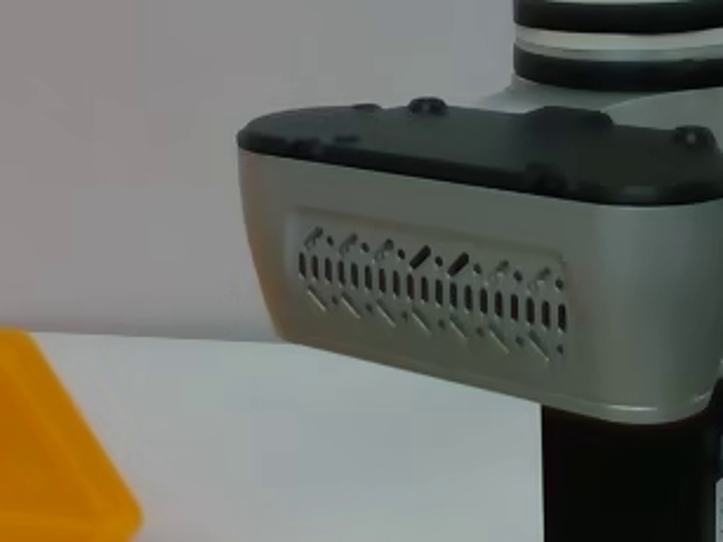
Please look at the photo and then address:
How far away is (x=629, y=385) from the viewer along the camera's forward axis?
24.4 cm

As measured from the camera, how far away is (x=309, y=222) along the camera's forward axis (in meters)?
0.28

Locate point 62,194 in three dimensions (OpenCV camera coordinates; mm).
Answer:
(-162, -41, 790)

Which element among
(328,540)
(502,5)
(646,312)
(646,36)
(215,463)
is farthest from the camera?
(502,5)

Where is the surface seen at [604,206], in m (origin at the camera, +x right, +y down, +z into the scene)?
(0.040, -0.011, 0.235)

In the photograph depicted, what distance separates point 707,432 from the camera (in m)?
0.29

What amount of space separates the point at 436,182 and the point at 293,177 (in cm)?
3.6

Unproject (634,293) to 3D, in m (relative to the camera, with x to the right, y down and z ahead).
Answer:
(0.046, 0.004, 0.237)

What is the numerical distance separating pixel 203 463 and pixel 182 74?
224mm

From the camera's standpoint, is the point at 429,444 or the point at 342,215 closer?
the point at 342,215

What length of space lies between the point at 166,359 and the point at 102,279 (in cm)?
7.2

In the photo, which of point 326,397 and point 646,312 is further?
point 326,397

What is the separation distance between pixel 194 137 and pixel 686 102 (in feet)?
1.70

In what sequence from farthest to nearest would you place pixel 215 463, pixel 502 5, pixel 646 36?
1. pixel 502 5
2. pixel 215 463
3. pixel 646 36

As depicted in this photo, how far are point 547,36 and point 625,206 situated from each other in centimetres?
5.9

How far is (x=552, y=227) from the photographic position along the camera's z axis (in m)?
0.24

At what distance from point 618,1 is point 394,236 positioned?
61 mm

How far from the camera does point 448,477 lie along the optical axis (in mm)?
618

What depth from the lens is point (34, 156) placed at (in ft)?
2.58

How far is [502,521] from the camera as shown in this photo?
577mm

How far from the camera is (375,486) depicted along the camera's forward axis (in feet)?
2.00

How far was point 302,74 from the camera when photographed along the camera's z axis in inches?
29.42

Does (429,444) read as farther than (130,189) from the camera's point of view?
No
